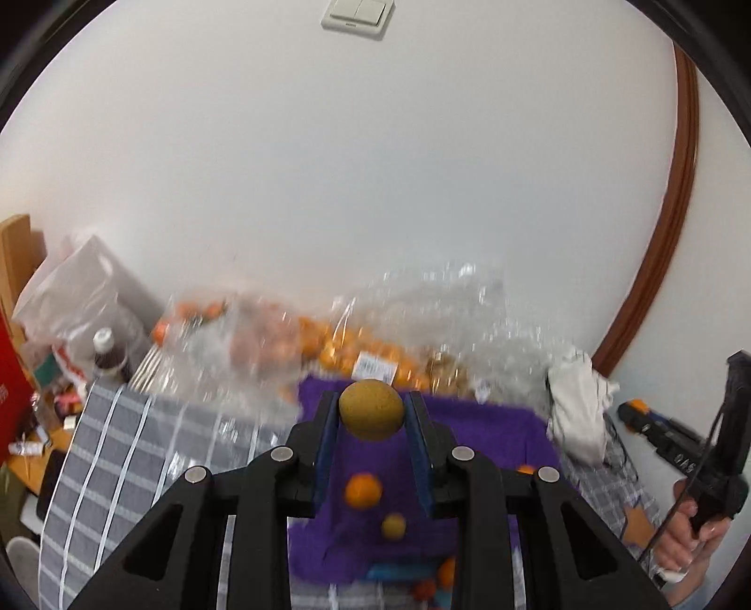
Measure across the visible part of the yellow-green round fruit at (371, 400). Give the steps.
True size ≈ 2.5 cm
Edges: (371, 379), (371, 440)
Size in pixels = 440 - 379 = 61 px
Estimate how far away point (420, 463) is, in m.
0.079
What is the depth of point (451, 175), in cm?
37.1
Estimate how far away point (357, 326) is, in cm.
43.2
